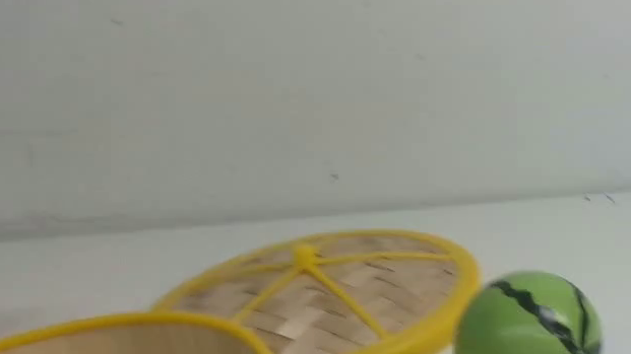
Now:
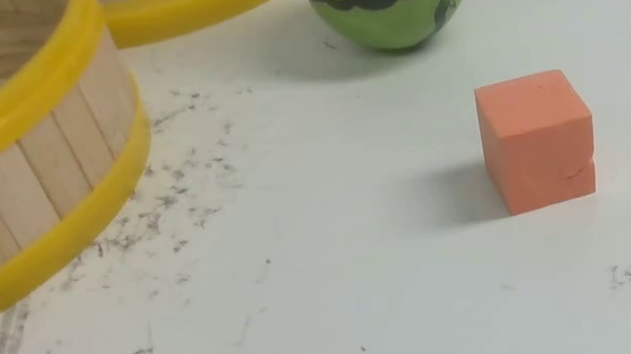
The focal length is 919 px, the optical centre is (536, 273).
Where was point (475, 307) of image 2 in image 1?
out of view
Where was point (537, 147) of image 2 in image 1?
out of view
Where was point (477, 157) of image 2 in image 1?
out of view
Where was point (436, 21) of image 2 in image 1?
out of view
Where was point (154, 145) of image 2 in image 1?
out of view
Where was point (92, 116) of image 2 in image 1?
out of view
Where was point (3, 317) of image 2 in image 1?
out of view
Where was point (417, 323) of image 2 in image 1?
out of view
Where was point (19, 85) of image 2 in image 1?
out of view
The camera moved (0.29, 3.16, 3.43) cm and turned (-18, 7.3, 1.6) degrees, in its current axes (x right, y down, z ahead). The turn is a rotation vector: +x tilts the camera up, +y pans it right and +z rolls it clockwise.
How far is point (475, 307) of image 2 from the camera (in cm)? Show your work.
In image 1: out of view, so can't triangulate
Estimated depth ~ 31.2 cm
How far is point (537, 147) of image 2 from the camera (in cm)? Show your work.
In image 1: out of view, so can't triangulate
Estimated depth ~ 32.6 cm
